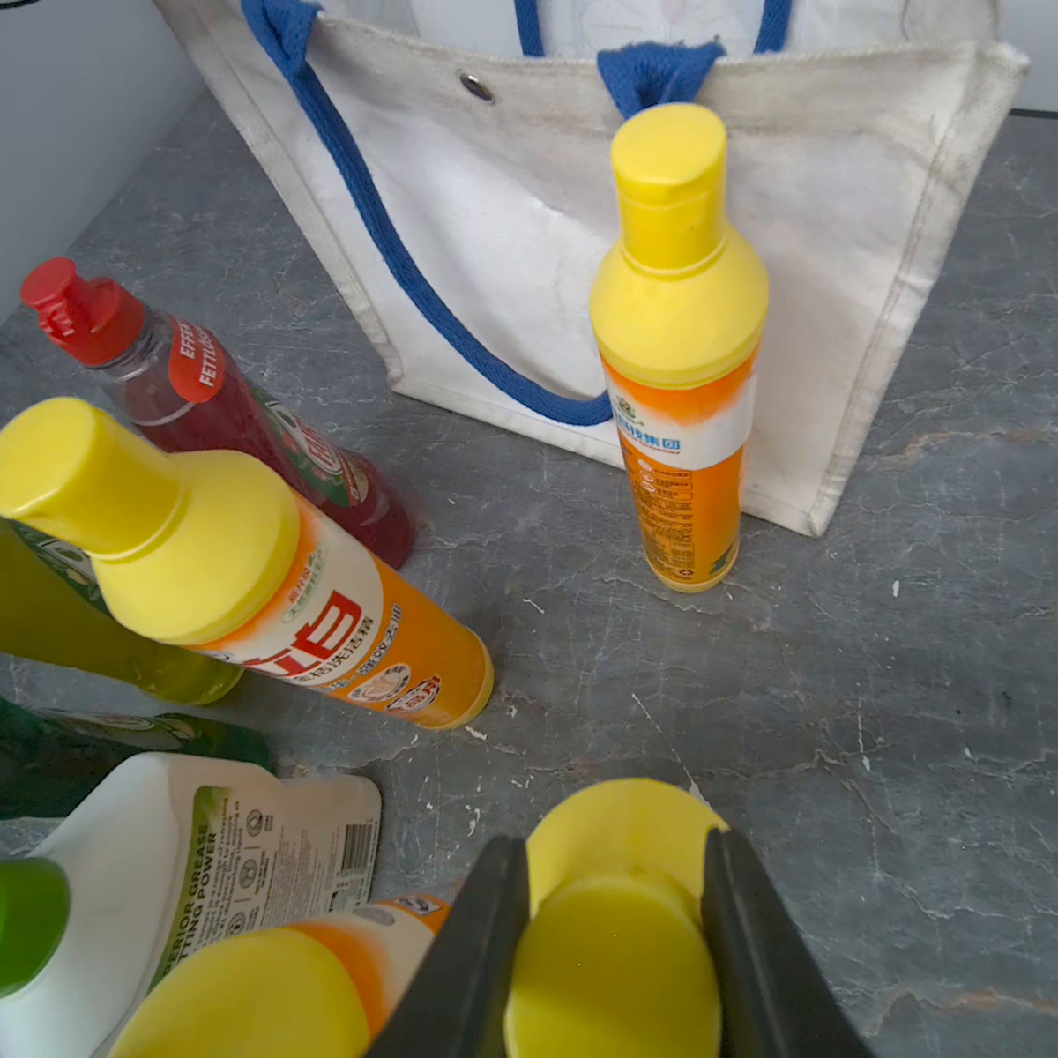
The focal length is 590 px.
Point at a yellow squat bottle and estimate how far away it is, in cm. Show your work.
Position in the image: (680, 299)
Edges: (596, 336), (755, 356)
Size in the image = √((755 − 596)² + (356 − 336)²) = 160 px
Actual size ≈ 4.7 cm
Distance from the camera = focal length × actual size / size in the image = 590 × 4.7 / 160 = 17.3 cm
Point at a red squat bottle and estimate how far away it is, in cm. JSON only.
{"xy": [168, 372], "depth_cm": 23.5}
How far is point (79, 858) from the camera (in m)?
0.172
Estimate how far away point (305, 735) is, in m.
0.344
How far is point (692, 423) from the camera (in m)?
0.189
